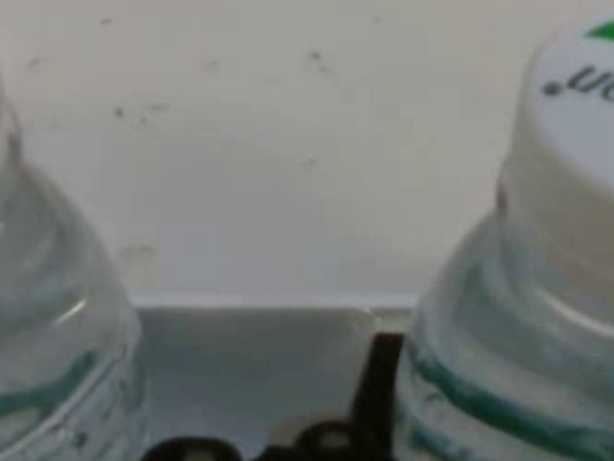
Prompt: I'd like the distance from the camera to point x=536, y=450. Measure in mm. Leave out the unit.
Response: 147

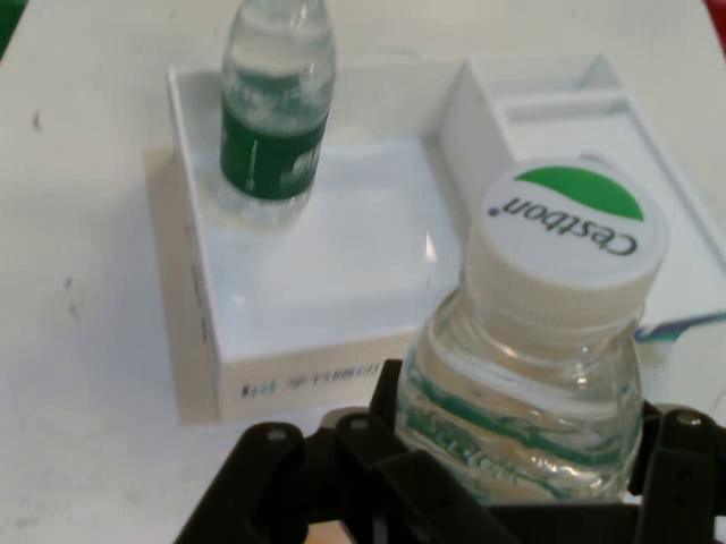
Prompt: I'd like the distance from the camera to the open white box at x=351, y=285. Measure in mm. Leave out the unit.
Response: 436

